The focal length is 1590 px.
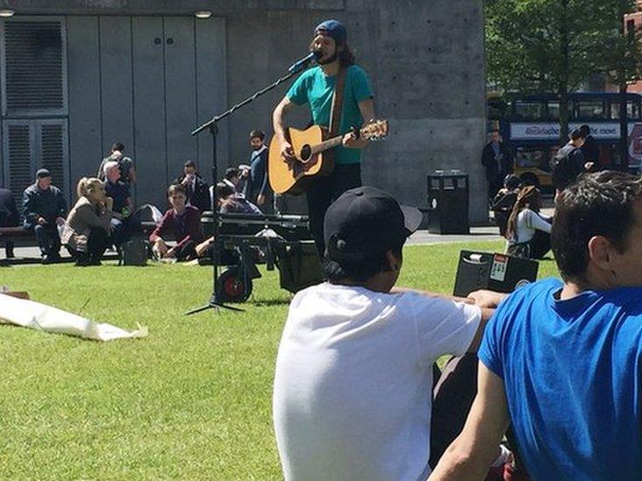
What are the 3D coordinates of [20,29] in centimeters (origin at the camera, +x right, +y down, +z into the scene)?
(-605, -426, 3203)

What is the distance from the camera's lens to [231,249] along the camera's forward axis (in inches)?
574

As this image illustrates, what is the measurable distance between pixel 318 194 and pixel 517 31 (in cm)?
4928

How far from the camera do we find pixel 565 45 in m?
58.3

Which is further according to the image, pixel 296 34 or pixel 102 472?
pixel 296 34

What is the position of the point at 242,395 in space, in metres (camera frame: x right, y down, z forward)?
(-0.43, 0.84, 8.62)

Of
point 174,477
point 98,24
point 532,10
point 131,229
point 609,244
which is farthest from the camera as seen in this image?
point 532,10

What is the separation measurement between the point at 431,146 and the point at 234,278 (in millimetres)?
21156

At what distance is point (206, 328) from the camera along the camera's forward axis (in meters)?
12.0

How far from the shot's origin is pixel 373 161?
3437 cm

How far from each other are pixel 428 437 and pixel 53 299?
11.3 metres

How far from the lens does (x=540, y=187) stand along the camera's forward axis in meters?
53.7

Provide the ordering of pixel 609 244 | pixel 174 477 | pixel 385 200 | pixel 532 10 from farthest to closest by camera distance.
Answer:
pixel 532 10, pixel 174 477, pixel 385 200, pixel 609 244

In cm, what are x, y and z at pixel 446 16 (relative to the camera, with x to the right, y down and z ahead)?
(272, -486, 3436)

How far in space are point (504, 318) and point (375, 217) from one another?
0.81 metres

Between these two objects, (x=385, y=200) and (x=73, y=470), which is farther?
(x=73, y=470)

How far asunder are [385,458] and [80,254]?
18393mm

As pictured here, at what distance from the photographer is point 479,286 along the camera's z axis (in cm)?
596

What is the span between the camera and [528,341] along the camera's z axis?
3623 mm

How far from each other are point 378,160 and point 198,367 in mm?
24885

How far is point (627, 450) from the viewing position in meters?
3.45

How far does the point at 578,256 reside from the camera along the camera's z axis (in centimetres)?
354
